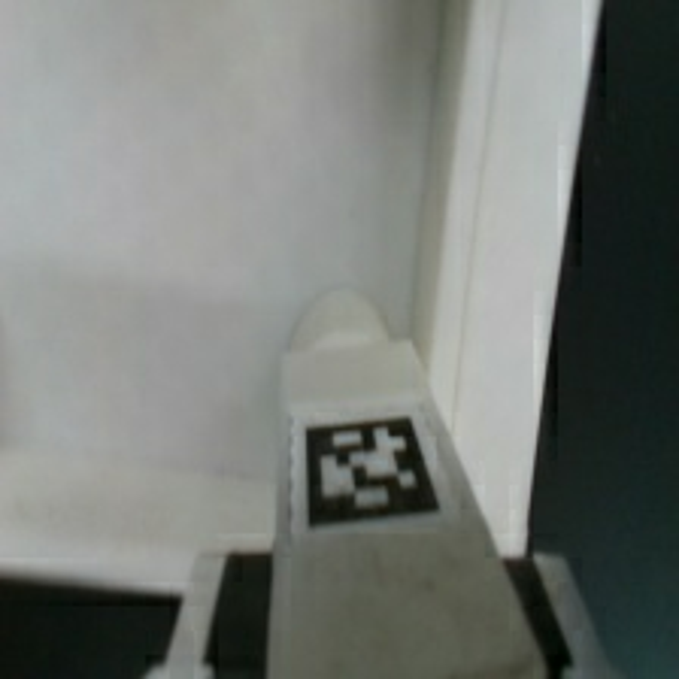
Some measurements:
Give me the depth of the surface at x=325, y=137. Approximately 12.9 centimetres.
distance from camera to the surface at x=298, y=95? Approximately 12.7 centimetres.
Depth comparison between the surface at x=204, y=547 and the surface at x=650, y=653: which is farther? The surface at x=650, y=653.
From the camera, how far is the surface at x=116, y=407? Approximately 13.9 centimetres.
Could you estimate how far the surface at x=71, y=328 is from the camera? Approximately 13.5 centimetres.
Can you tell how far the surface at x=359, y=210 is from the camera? Approximately 13.2 centimetres.
